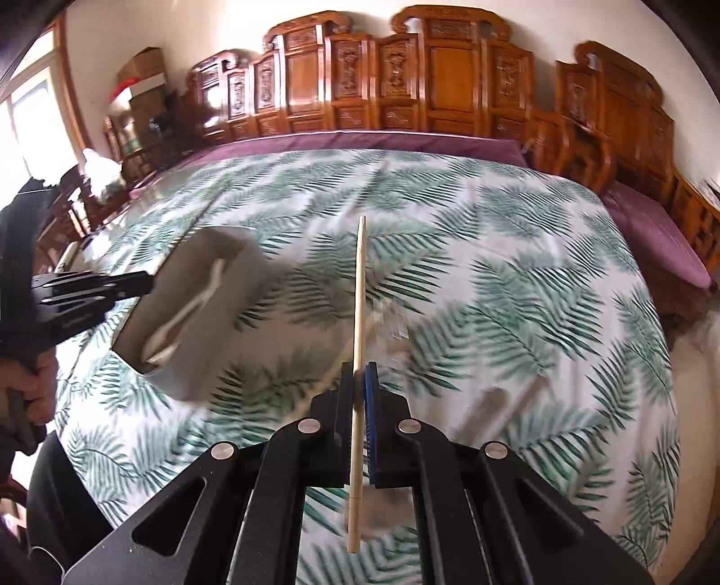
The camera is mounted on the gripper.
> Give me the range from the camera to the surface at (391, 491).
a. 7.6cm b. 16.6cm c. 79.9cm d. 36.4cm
b.
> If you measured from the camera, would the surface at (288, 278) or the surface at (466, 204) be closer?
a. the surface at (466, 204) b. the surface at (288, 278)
b.
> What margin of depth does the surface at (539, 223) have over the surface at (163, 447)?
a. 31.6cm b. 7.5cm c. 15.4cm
c.
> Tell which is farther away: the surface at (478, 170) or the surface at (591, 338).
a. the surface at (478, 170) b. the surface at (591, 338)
a.
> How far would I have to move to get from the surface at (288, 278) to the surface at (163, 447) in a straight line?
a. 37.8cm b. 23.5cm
b.
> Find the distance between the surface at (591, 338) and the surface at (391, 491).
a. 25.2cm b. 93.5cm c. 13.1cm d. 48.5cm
a.
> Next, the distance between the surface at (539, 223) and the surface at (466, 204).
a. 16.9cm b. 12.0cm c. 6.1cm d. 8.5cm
b.
